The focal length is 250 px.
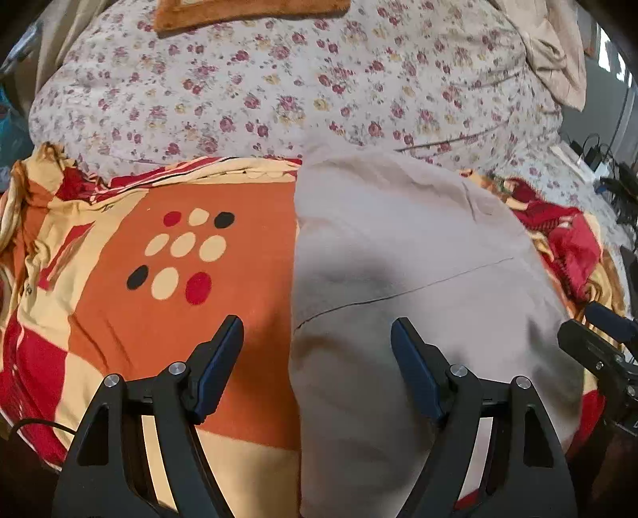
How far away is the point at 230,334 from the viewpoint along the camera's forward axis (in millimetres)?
99

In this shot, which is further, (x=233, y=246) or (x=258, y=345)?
(x=233, y=246)

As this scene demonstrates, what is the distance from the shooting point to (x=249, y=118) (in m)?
0.358

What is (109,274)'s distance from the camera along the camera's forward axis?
207 mm

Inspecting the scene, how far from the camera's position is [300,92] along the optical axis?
34.9 centimetres

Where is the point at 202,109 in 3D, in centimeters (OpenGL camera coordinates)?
(-20.2, 27.1, -34.3)

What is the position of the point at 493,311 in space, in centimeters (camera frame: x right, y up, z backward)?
(11.5, -3.2, -12.8)

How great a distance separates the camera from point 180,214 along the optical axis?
0.288 m

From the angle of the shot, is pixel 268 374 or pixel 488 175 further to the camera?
pixel 488 175

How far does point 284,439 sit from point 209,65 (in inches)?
21.56

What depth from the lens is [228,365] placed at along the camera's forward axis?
0.303 ft

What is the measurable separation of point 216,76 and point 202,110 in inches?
2.88

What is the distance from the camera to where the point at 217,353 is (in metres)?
0.085

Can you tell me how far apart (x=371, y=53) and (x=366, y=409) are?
1.735ft

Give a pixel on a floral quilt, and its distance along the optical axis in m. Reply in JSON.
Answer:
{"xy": [278, 92], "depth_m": 0.348}

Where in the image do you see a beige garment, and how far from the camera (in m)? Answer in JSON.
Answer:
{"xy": [419, 279], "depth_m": 0.146}

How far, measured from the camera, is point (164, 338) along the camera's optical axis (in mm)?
171

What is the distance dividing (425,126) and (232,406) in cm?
50.4

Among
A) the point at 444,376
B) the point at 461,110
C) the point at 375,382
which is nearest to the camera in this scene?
the point at 444,376
